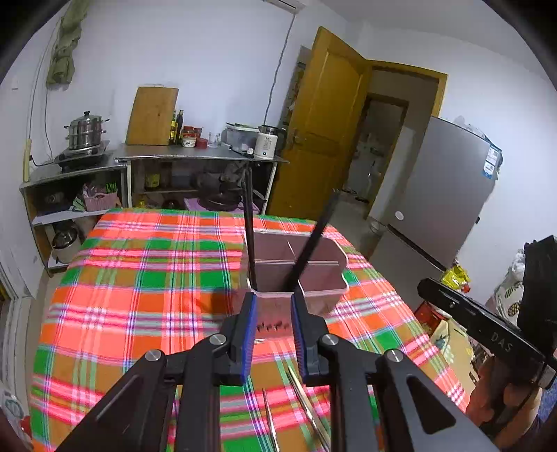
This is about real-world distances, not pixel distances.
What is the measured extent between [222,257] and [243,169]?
139.7cm

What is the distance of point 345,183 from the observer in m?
3.590

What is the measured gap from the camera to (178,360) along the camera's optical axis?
0.065m

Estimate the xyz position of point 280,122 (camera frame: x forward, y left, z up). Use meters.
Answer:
(1.763, -0.043, 1.124)

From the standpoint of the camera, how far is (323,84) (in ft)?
4.453

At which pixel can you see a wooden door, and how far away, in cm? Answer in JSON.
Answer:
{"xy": [323, 132], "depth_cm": 167.0}

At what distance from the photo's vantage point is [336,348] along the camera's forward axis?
7.1 cm

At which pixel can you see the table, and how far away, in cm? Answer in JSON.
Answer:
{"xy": [139, 278], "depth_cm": 32.5}

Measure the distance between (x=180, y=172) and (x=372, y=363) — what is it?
1.658 meters

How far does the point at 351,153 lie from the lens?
10.484ft

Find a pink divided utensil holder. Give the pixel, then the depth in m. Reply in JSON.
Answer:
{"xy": [323, 278], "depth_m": 0.323}

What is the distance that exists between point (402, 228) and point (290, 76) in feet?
5.244

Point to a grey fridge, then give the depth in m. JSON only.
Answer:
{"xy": [446, 194], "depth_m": 0.875}

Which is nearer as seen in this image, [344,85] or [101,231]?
[101,231]

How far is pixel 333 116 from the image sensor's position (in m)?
1.611

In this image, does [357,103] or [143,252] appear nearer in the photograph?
[143,252]

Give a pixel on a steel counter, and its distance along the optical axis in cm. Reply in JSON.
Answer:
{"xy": [195, 156], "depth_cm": 112.0}

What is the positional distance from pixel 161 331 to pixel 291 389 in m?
0.205

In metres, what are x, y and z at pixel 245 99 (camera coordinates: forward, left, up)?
(1.456, 0.250, 1.174)

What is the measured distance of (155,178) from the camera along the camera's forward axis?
1.309m

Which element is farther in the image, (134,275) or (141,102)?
(141,102)

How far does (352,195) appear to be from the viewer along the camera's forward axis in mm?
3657
